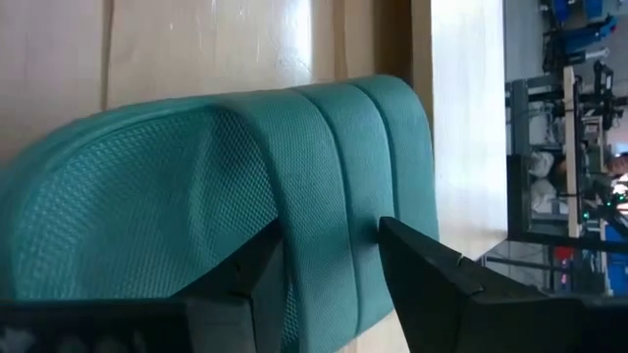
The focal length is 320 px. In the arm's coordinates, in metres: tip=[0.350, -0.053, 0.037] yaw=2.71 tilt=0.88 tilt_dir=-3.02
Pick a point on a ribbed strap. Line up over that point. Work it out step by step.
Ribbed strap: at (334, 244)
Where the gripper would land: (343, 227)
Error right in the picture ~ -0.010 m
Error up in the picture ~ -0.005 m
Picture right, in the arm's axes = (cos(yaw), sin(yaw)) = (cos(2.71), sin(2.71)) = (-0.908, 0.418)
Picture up, in the arm's axes = (-sin(yaw), cos(yaw)) = (-0.418, -0.908)
Move = error right * picture right + error up * picture up = -0.010 * (-0.908, 0.418) + (-0.005) * (-0.418, -0.908) = (0.011, 0.000) m
New position = tip + move = (0.350, -0.053) + (0.011, 0.000) = (0.361, -0.053) m
Distance to move = sqrt(0.011**2 + 0.000**2) = 0.011 m
Already lined up (within 0.02 m)? 0.011 < 0.02, so yes
